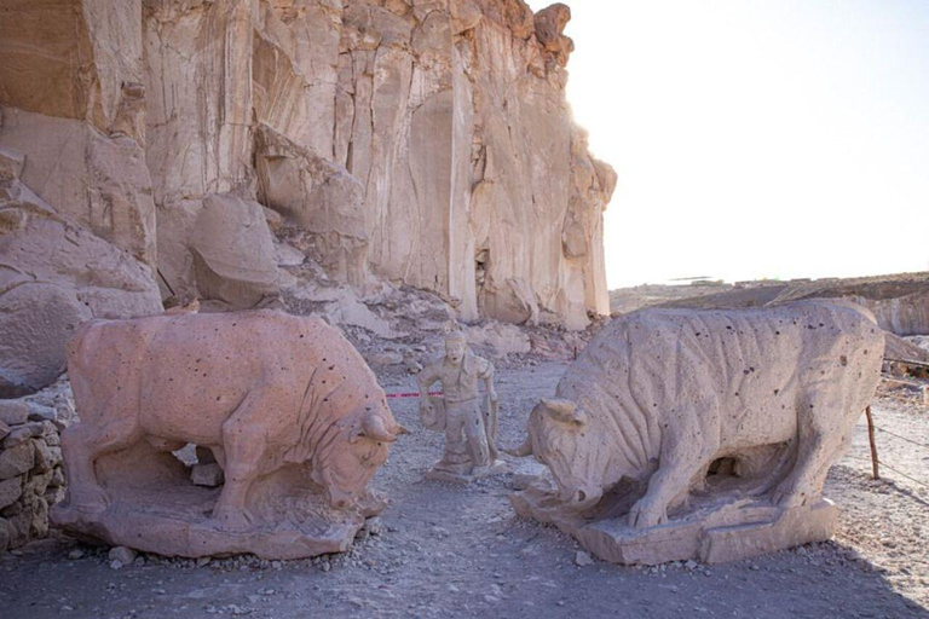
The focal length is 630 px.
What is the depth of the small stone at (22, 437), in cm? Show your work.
Endpoints: (0, 441), (44, 426)
Actual size ≈ 30.9 cm
Apparent size = √((44 - 0)² + (441 - 426)²) = 46 px
Distance from the camera = focal length × actual size / apparent size = 630 × 30.9 / 46 = 423.2 cm
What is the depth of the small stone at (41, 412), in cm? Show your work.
Endpoints: (28, 411), (57, 411)
Actual size ≈ 20.8 cm
Apparent size = 57 - 28 = 29 px
Distance from the camera = focal length × actual size / apparent size = 630 × 20.8 / 29 = 451.9 cm
